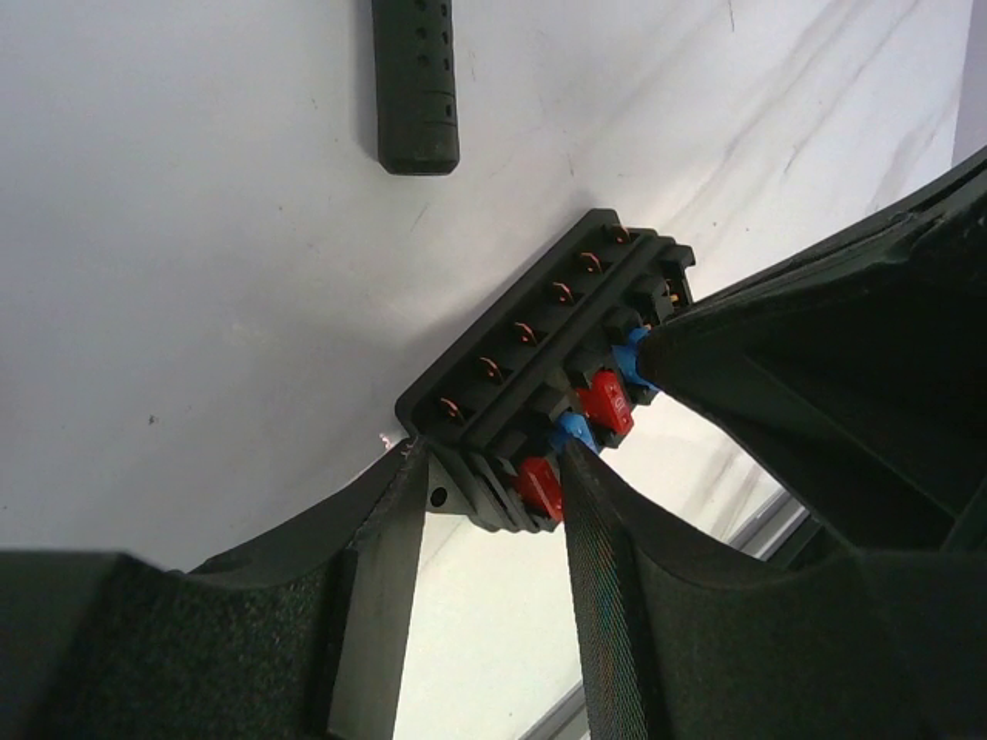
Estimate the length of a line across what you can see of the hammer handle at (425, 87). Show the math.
True size ≈ 1.8 cm
Endpoints: (376, 89), (455, 86)
Size in the image = √((455 - 376)² + (89 - 86)²) = 79 px
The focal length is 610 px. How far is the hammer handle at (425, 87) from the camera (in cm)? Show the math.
Depth = focal length · true size / size in the image = 610 · 1.8 / 79 = 13.9 cm
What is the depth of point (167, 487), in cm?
12.0
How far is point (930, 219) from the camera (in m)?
0.09
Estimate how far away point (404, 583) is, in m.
0.12
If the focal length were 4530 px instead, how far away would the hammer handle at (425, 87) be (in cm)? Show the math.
Depth = focal length · true size / size in the image = 4530 · 1.8 / 79 = 103.2 cm
